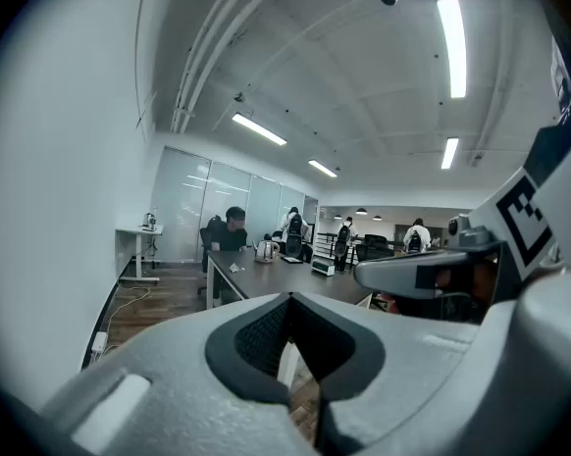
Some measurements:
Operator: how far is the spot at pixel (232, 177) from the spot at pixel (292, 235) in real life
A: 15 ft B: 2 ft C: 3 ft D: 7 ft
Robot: D
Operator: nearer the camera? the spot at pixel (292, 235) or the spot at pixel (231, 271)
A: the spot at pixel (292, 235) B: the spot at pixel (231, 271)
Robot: B
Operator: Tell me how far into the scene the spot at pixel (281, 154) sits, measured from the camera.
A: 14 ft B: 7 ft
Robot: A
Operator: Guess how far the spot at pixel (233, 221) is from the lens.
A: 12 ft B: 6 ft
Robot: B
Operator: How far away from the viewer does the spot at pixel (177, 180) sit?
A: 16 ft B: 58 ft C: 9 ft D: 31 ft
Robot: C
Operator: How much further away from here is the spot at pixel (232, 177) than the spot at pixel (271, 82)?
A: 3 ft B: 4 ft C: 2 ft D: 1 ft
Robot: B
